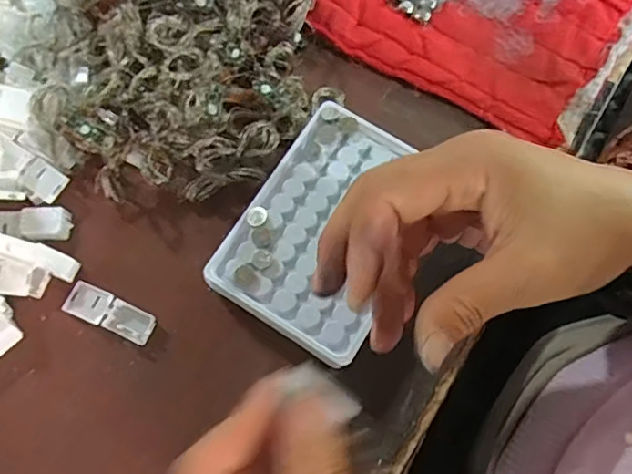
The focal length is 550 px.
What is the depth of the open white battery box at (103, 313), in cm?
32.3
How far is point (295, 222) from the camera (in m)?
0.31
